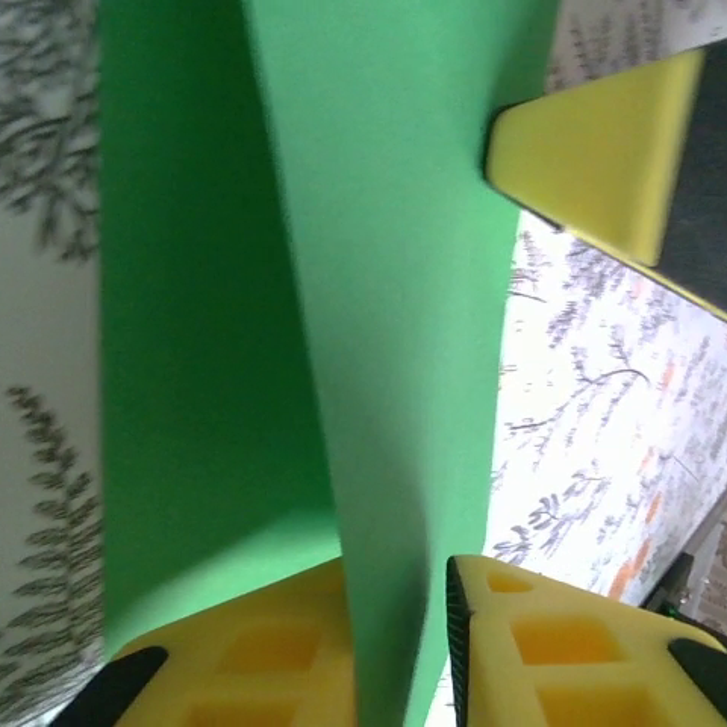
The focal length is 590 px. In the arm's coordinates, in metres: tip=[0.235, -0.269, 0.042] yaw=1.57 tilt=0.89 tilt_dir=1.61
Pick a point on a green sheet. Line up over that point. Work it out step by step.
Green sheet: at (379, 91)
Spot straight below the gripper: (400, 570)
Offset right in the picture ≈ 0.018 m (as if seen from straight overhead; perspective puts the point's pixel left of the landing spot)
Offset up in the picture ≈ 0.071 m
Picture right, in the arm's axes = (cos(yaw), sin(yaw)) = (cos(1.57), sin(1.57)) = (0.001, 1.000)
Picture up, in the arm's axes = (-sin(yaw), cos(yaw)) = (-1.000, 0.001)
Move = offset right × picture right + offset up × picture up = 0.018 × (0.001, 1.000) + 0.071 × (-1.000, 0.001) = (-0.071, 0.018) m
Goal = tip + move = (0.235, -0.269) + (-0.071, 0.018) = (0.164, -0.251) m
Length of the move = √((-0.071)² + 0.018²) = 0.073 m
Lined up already (within 0.02 m)? 0.073 ≥ 0.02, so no
